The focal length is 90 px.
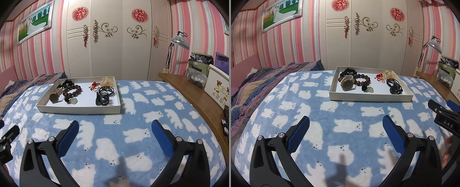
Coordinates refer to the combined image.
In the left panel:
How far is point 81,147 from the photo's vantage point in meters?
0.178

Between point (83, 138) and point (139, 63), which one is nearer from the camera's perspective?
point (83, 138)

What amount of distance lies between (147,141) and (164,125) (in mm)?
84

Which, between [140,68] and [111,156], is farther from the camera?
[140,68]

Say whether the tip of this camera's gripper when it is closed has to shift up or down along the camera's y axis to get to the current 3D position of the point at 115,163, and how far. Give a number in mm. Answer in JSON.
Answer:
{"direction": "down", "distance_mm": 115}

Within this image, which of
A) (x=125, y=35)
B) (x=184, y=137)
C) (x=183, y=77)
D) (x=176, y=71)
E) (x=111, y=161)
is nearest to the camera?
(x=111, y=161)

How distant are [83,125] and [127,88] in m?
0.266

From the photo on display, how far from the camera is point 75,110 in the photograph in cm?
26.1

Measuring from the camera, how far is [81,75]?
3.724ft

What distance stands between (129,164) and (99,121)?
154mm

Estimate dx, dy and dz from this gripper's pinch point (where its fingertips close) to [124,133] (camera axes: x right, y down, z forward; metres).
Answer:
(0.025, 0.069, 0.093)

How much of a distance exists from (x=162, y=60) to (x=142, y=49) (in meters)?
0.374

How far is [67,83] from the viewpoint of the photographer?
0.445 meters

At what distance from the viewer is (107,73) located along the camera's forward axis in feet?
3.837

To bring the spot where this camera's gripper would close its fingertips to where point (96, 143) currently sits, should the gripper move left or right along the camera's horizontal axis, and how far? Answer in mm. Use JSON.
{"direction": "left", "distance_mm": 46}

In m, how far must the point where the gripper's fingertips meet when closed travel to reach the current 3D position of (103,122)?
0.137

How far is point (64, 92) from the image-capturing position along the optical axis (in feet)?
1.140

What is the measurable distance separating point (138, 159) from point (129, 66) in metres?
1.123

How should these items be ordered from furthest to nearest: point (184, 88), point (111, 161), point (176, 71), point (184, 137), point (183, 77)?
point (176, 71) > point (183, 77) > point (184, 88) > point (184, 137) > point (111, 161)

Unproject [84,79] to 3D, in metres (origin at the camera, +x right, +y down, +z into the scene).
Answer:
(-0.164, -0.078, 0.453)

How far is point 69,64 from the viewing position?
3.382 feet

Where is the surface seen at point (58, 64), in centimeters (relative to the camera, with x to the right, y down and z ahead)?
(-119.1, -63.1, 150.6)

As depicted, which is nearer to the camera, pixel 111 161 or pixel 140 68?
pixel 111 161

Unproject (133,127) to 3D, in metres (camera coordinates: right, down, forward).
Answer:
(0.054, 0.095, 0.239)

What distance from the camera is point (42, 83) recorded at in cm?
97.8

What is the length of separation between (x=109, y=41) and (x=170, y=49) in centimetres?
78.3

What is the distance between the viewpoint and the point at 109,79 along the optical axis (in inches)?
16.77
